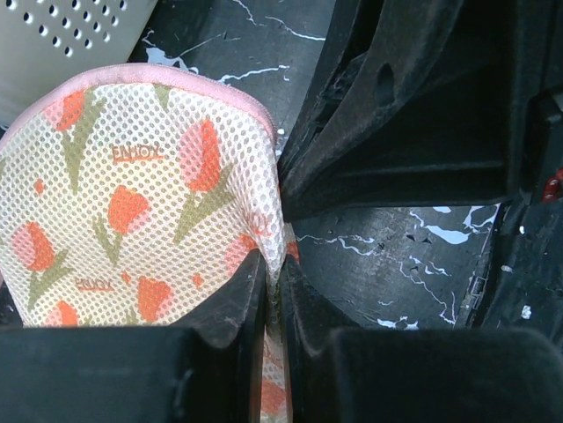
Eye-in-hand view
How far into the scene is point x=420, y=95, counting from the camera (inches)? ~3.4 in
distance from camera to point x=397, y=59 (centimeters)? ~7.3 cm
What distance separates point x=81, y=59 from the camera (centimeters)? ~20.4 cm
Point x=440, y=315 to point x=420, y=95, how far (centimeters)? ~18.4 cm
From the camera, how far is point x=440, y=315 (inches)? ~9.2 in
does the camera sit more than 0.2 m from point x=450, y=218 yes
